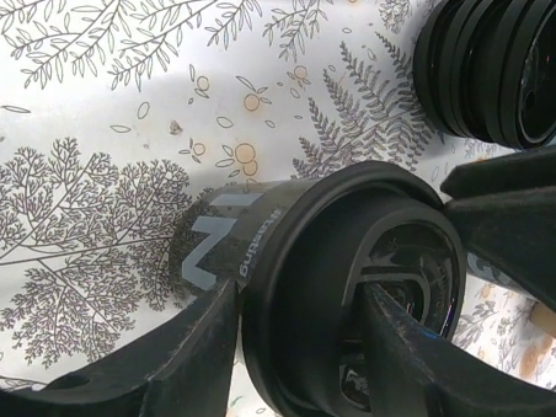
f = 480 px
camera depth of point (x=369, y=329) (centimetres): 11.6
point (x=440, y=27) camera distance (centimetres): 27.7
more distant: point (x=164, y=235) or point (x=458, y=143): point (x=458, y=143)
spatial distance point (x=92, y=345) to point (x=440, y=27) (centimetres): 24.6
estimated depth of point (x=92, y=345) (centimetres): 20.0
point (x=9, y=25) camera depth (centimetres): 17.0
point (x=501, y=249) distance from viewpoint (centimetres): 15.9
